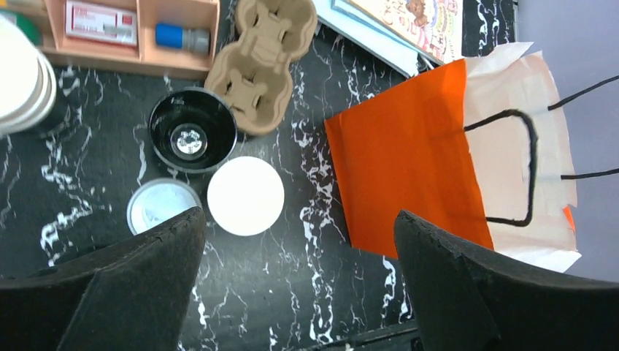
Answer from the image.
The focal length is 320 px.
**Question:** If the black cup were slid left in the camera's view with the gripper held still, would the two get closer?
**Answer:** No.

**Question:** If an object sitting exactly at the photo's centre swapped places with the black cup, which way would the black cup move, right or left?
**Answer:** Right.

